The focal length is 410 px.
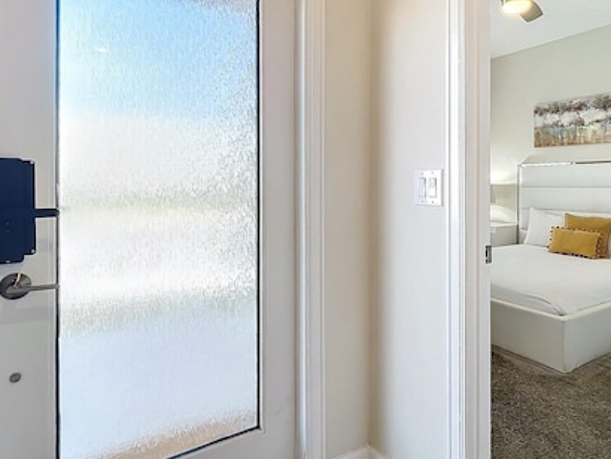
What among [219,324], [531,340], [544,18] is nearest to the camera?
[219,324]

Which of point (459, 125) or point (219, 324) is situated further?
point (219, 324)

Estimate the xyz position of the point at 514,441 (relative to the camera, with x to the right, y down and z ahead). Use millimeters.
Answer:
(953, 947, 1900)

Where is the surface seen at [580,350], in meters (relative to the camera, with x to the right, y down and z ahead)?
(1.69, 0.73, 2.47)

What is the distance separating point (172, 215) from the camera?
133cm

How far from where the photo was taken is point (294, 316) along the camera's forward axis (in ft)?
5.09

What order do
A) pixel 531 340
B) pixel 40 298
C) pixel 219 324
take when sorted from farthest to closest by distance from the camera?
pixel 531 340
pixel 219 324
pixel 40 298

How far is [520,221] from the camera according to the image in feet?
15.7

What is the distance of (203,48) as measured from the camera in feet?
4.28

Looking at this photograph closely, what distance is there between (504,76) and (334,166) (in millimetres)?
4565

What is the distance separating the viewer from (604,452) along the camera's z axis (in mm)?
1803

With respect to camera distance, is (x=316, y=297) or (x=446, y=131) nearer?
(x=446, y=131)

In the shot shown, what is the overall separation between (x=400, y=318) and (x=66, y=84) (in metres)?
1.29

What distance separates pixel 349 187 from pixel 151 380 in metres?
0.91

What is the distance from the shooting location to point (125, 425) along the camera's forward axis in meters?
1.34

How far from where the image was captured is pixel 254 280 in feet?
4.87

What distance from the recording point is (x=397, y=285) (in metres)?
1.52

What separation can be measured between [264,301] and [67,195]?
0.69 metres

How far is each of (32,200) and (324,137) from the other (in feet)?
2.89

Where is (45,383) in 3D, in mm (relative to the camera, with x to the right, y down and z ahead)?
(-688, 402, 1215)

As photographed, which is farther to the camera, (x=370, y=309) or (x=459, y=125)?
(x=370, y=309)

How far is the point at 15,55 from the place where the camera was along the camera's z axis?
1.07 metres

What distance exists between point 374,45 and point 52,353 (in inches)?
57.0
